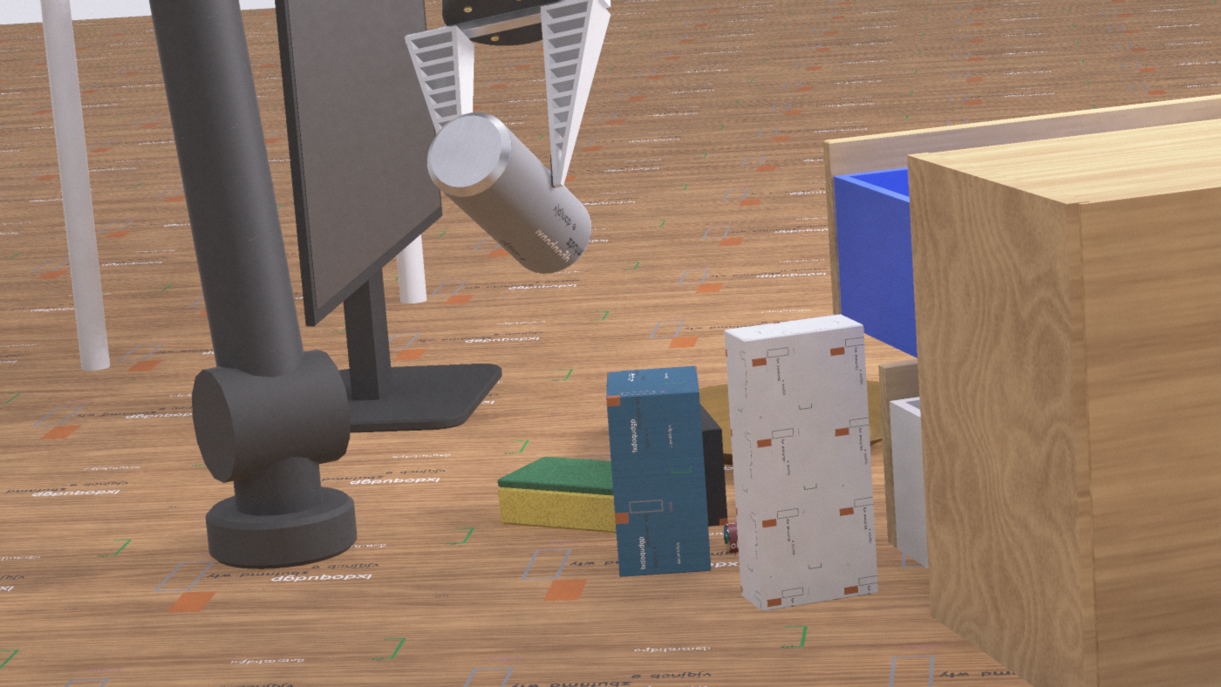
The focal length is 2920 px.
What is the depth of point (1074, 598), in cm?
168.5
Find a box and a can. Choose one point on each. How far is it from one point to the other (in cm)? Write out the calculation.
Box: at (658, 471), depth ≈ 203.1 cm
Can: at (508, 193), depth ≈ 169.7 cm
Gap in the image plane ≈ 19.9 cm
Depth gap = 203.1 − 169.7 = 33.4 cm
Distance = √(gap in the image plane² + depth gap²) = √(19.9² + 33.4²) = 38.9 cm
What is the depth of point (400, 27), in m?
2.709
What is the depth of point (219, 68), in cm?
213.2
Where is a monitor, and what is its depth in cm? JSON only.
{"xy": [365, 197], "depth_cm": 254.8}
